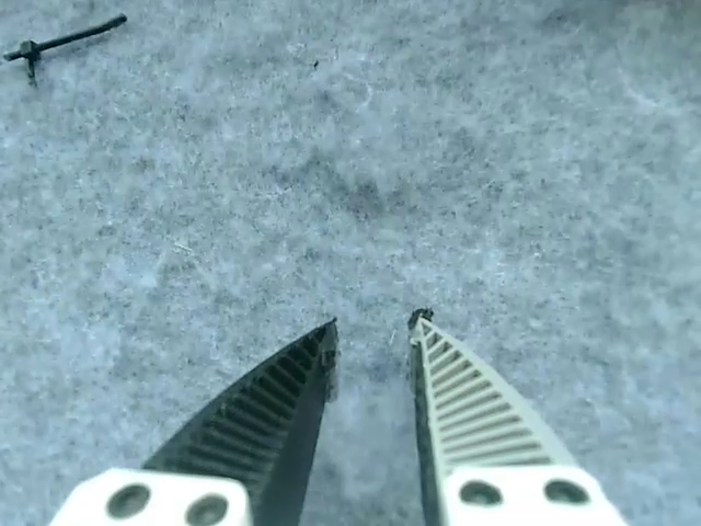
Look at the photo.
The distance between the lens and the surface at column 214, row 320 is 0.14 m.
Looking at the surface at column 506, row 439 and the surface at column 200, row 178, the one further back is the surface at column 200, row 178.
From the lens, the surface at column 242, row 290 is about 0.14 m away.
